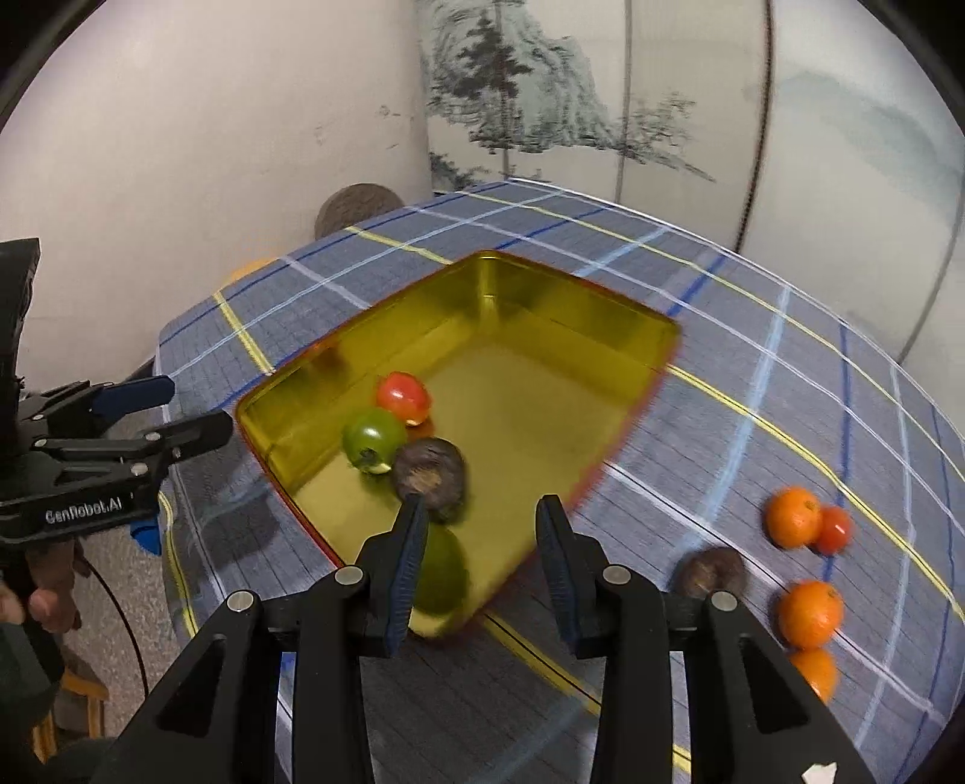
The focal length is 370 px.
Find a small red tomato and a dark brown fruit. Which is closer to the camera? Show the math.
Small red tomato: at (400, 393), depth ≈ 21.5 cm
Dark brown fruit: at (430, 467), depth ≈ 18.1 cm
Compare the depths: 18.1 < 21.5
Closer: dark brown fruit
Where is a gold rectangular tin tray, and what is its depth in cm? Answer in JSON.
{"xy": [537, 366], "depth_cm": 26.4}
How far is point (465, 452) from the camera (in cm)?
21.9
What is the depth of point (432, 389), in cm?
25.4
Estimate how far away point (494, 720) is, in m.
0.120
